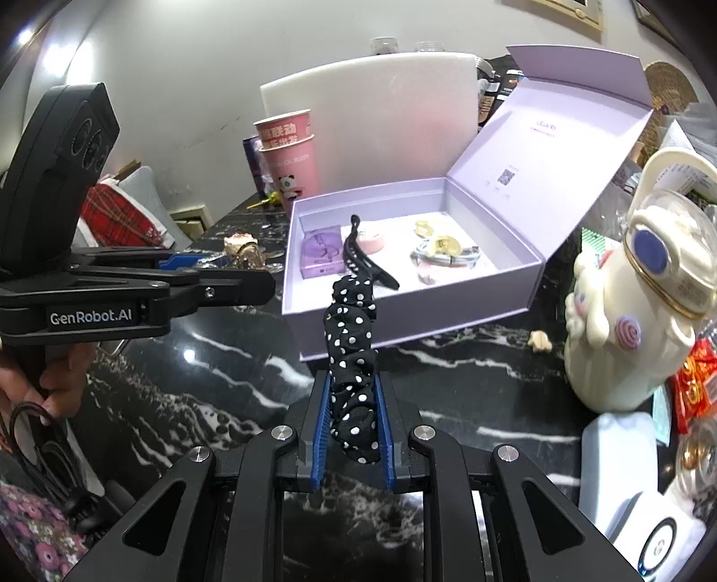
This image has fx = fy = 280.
How far apart are the spot at pixel (390, 537) and the spot at pixel (187, 418) in real space, point to point? I need it in meters. Round it.
0.20 meters.
At what distance from the camera does the spot at pixel (433, 197) appear? I need it in meters. Round it.
0.37 meters.
I want to know how far the spot at pixel (187, 418) is from the camera. I need it in meters. Round it.
0.20 meters.
What distance separates the spot at pixel (263, 154) from the camera? I need it in meters. Round it.
0.36 meters.
depth of the spot at pixel (494, 409)
I need it in meters. Round it.
0.18 meters.
How far back from the lens is the spot at pixel (390, 537)? I need it in meters. Round it.
0.13 meters.
